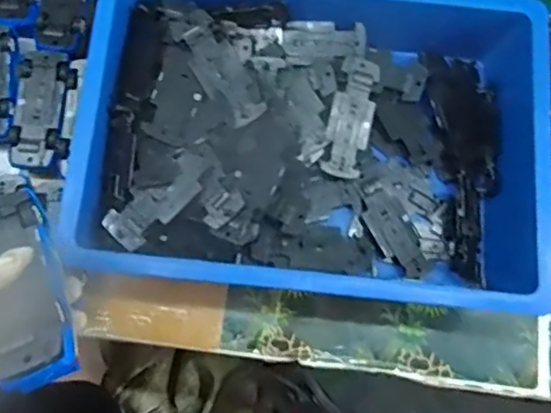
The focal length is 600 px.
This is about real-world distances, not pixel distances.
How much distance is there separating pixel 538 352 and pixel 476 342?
0.06 metres

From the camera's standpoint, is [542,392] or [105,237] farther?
[542,392]

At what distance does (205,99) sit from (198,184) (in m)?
0.09

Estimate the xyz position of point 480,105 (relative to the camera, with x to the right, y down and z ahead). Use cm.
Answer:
(23.0, -11.4, 67.5)

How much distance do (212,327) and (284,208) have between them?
0.15 m

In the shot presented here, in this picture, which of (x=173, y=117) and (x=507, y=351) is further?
(x=507, y=351)

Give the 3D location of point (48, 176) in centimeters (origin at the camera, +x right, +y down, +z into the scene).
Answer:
(-24.2, -3.2, 62.3)

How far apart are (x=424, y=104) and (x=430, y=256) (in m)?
0.17

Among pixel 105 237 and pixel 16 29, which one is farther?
pixel 16 29

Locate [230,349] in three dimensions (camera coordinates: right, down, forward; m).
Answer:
(-0.047, 0.147, 0.627)

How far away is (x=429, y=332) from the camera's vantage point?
64.6 cm

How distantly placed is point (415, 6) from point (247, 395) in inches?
26.63

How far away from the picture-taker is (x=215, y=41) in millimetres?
605

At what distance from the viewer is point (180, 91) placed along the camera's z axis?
0.60 meters

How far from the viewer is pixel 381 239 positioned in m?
0.63

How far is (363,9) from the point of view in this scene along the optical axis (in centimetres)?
62.1

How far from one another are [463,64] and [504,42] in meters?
0.06

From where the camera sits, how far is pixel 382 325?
646 mm

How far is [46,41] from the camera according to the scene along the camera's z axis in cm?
63.2

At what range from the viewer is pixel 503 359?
653 mm

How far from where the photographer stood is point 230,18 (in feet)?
2.03
